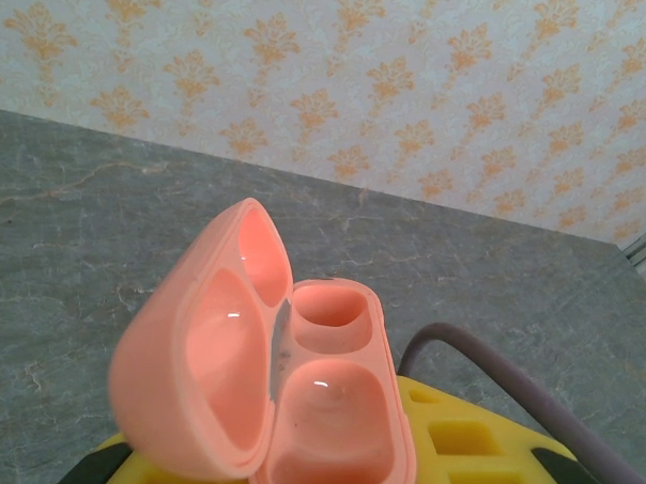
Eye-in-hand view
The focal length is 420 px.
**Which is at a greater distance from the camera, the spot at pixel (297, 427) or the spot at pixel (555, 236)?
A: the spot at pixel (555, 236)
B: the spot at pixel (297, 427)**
A: the spot at pixel (555, 236)

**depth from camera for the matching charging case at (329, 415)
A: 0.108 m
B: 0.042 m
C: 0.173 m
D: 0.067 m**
D: 0.067 m

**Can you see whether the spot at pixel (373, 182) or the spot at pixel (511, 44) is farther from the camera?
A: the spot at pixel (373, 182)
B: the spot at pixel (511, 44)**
A: the spot at pixel (373, 182)

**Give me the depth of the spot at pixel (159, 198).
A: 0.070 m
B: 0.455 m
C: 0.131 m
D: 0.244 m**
B: 0.455 m

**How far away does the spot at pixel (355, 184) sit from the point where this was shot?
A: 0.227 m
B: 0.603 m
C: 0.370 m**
B: 0.603 m

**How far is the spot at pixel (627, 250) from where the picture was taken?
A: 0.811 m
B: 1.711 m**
A: 0.811 m

